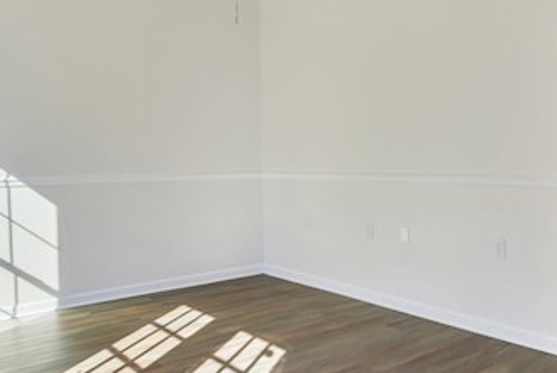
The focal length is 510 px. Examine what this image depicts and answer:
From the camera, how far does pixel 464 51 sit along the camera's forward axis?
320 centimetres

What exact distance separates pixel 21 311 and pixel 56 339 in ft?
2.57

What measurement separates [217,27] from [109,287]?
99.1 inches

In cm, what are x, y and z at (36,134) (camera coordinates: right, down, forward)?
(-180, -42, 432)

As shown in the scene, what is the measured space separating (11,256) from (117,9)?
6.94 ft

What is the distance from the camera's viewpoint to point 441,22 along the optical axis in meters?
3.35

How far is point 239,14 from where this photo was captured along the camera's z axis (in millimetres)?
5120

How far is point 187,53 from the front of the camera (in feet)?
16.0

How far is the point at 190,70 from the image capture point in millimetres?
4908

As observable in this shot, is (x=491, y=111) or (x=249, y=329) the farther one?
(x=249, y=329)

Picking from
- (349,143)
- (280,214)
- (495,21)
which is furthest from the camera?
(280,214)

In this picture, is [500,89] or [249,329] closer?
[500,89]

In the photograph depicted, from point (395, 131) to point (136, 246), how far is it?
8.14 feet

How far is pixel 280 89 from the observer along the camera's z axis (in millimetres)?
5028

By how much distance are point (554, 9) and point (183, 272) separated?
383 centimetres

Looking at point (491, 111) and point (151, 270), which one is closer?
point (491, 111)

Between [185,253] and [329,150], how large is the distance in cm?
166

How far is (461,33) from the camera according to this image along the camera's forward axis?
3.21m

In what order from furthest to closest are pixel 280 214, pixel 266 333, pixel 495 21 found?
1. pixel 280 214
2. pixel 266 333
3. pixel 495 21

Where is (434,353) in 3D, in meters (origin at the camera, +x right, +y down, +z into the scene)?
(0.94, 0.99, 2.97)

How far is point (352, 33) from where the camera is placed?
412 centimetres

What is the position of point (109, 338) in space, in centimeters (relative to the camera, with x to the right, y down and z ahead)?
(-106, 98, 370)

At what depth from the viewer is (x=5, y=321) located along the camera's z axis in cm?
426
